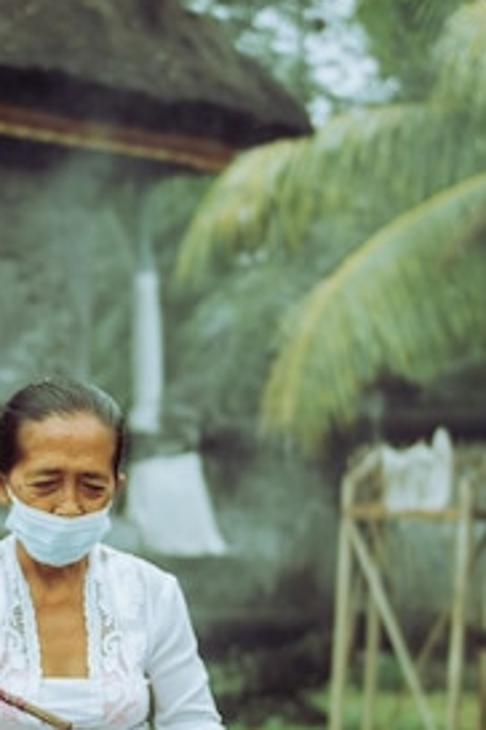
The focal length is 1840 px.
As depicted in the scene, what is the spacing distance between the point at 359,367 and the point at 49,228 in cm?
290

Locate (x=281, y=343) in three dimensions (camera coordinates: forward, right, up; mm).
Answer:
(16674, 347, 189)

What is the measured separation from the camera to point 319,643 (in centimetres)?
1339

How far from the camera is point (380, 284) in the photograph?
1401 centimetres

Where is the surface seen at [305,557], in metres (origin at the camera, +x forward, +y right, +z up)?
(15.76, 0.54, -1.65)

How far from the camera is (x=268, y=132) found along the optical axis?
14.0 metres

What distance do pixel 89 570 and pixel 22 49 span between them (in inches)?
373

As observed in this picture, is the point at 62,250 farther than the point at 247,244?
No

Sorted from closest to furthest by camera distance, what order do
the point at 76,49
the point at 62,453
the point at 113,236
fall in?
the point at 62,453, the point at 76,49, the point at 113,236

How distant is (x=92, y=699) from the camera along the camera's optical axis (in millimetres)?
2885

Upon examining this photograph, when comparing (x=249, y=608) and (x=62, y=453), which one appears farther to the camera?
(x=249, y=608)

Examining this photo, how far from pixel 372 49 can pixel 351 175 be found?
3.72 metres

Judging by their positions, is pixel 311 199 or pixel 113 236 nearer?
pixel 311 199

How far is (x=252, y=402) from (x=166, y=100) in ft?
19.3

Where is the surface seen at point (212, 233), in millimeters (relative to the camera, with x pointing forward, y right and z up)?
(16104, -270, 1130)

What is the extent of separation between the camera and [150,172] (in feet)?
47.2

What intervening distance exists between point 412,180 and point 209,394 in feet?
10.2

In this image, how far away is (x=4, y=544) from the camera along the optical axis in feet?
9.98

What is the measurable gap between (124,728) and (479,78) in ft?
37.8

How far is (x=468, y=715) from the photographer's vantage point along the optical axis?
13.2m

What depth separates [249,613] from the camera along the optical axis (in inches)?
517

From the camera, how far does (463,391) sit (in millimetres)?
17565

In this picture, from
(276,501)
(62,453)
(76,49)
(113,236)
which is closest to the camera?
(62,453)
